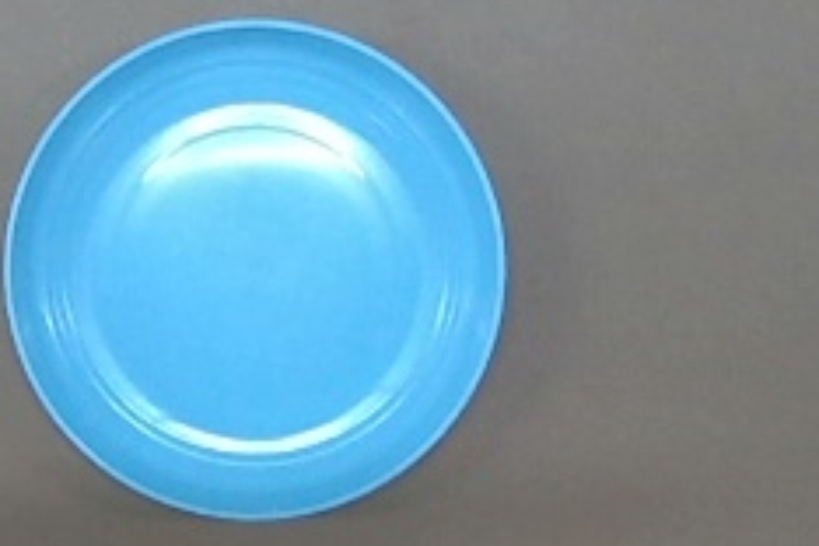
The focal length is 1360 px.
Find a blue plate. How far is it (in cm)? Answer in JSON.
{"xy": [257, 257], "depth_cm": 55.5}
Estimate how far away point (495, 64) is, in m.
0.55
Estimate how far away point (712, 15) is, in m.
0.55
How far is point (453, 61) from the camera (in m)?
0.55
